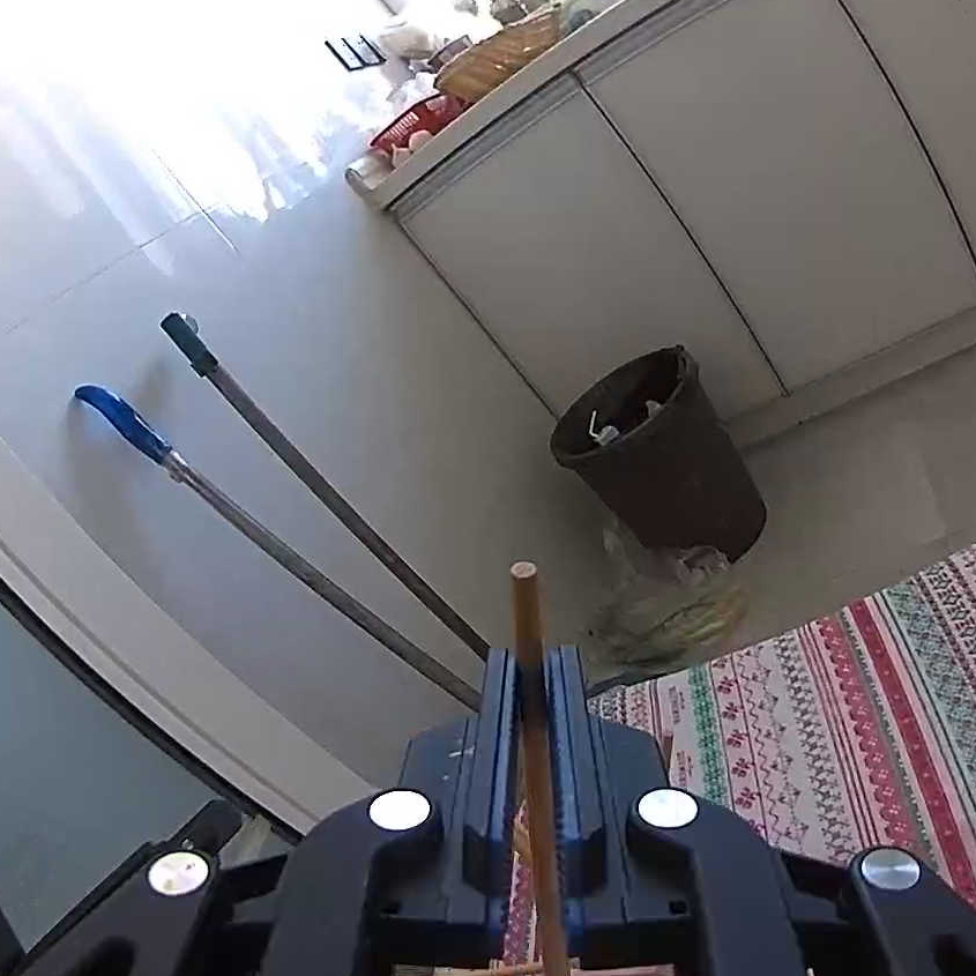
How far is the dark bin from where the picture was taken? (in cm) Answer: 102.1
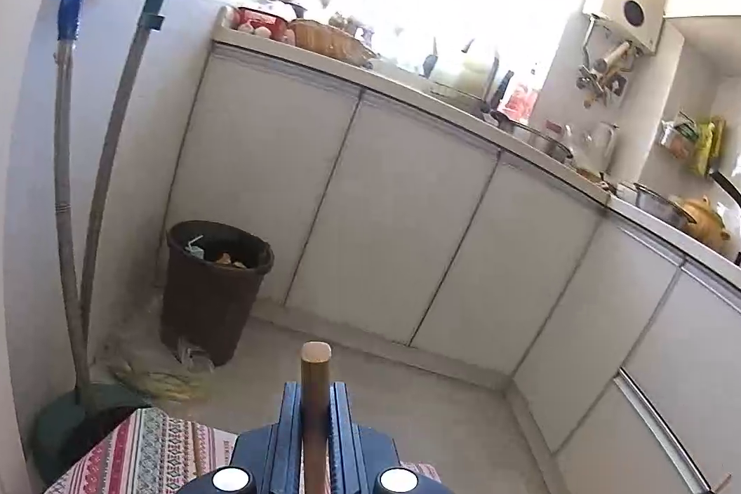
How far is the dark bin from where the picture was taken? (in cm) Answer: 94.3
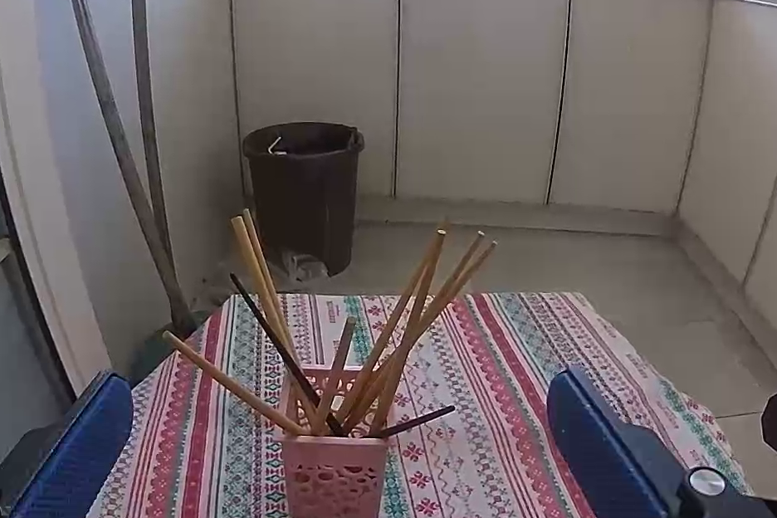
How far is the pink perforated holder from where the picture was taken? (in cm) Answer: 31.8
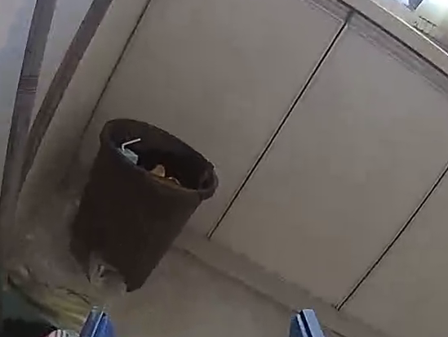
How far is the dark waste bin from where the picture was taken? (in cm) Answer: 96.3
